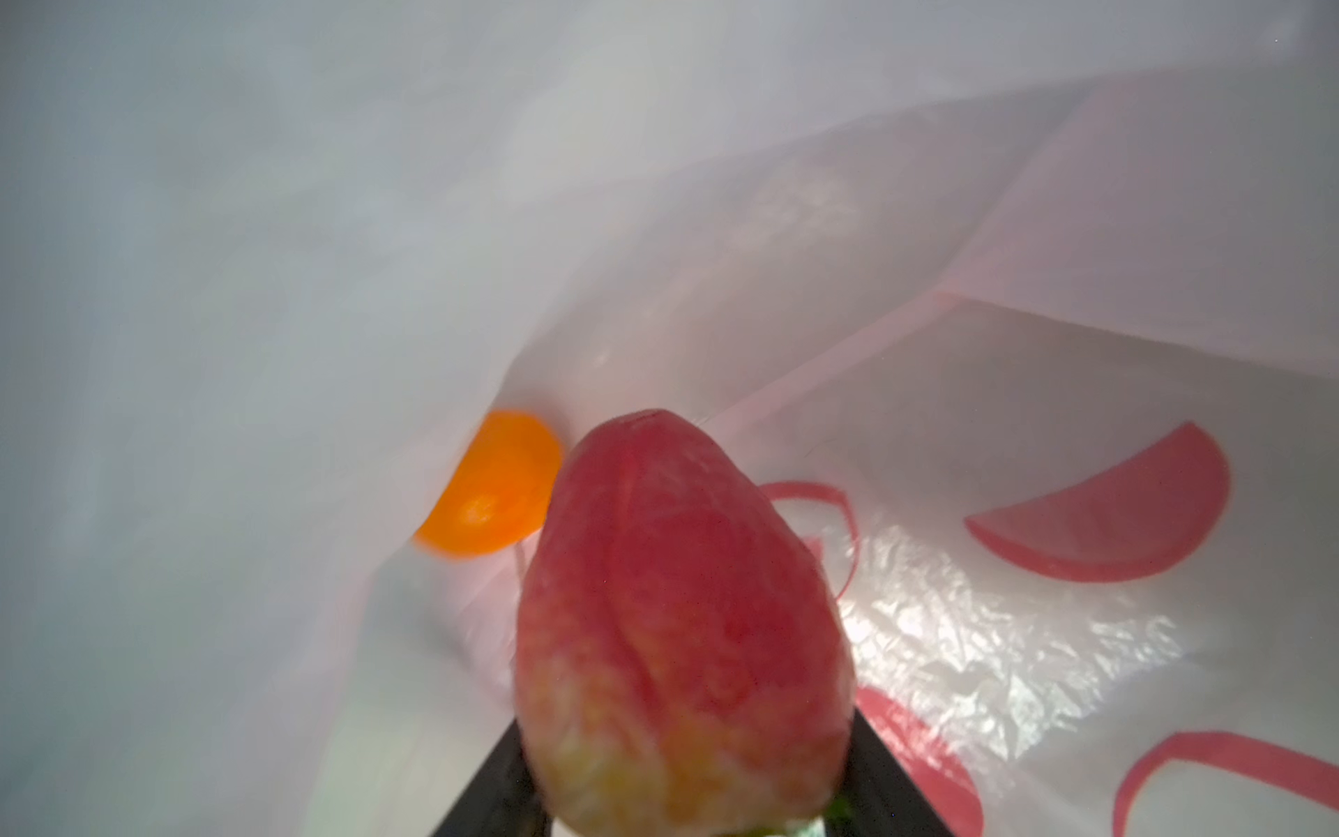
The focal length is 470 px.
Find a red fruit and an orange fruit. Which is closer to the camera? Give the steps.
Red fruit: pixel (685, 675), depth ≈ 6.6 cm
Orange fruit: pixel (490, 510), depth ≈ 19.0 cm
Compare the depths: 6.6 < 19.0
Closer: red fruit
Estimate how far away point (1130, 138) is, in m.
0.146
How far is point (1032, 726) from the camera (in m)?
0.146
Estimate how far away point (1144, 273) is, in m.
0.143
